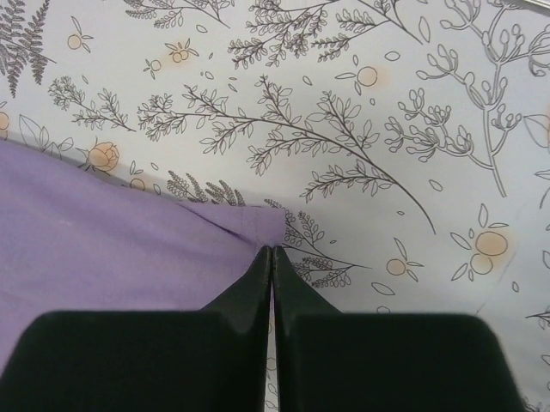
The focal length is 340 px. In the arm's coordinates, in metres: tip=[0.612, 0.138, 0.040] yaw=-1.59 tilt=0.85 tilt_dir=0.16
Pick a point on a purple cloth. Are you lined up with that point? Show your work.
Purple cloth: pixel (88, 244)
Going straight down, the gripper lands at: (280, 246)
Offset right in the picture ~ -0.107 m
Offset up in the picture ~ -0.002 m
Picture right, in the arm's axes = (cos(yaw), sin(yaw)) = (cos(-1.59), sin(-1.59)) = (-0.019, -1.000)
Picture up, in the arm's axes = (-sin(yaw), cos(yaw)) = (1.000, -0.019)
Move = offset right * picture right + offset up * picture up = -0.107 * (-0.019, -1.000) + (-0.002) * (1.000, -0.019) = (0.000, 0.107) m
New position = tip + move = (0.612, 0.138) + (0.000, 0.107) = (0.612, 0.245) m
Length of the move = sqrt(0.000**2 + 0.107**2) = 0.107 m
Lined up (within 0.02 m)? 0.107 >= 0.02, so no
